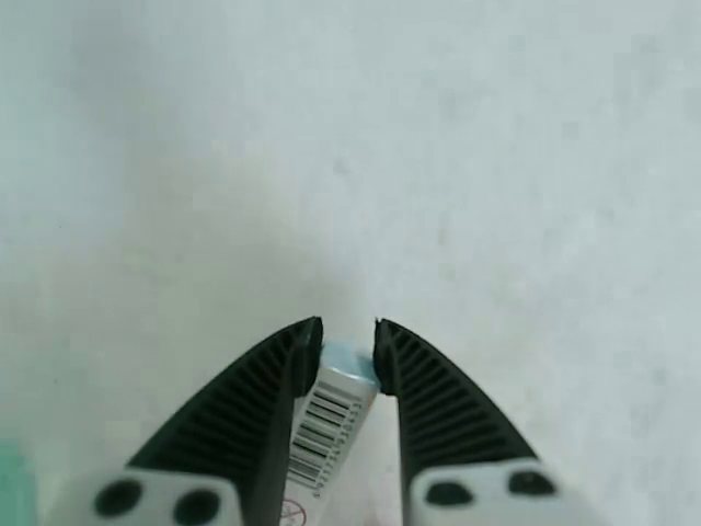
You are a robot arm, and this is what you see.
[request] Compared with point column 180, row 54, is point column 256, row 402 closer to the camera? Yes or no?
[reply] yes
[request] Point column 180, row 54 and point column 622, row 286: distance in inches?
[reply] 6.0
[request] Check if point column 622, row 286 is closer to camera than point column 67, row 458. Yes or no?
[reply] yes
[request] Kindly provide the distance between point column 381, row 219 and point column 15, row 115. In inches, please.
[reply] 5.2
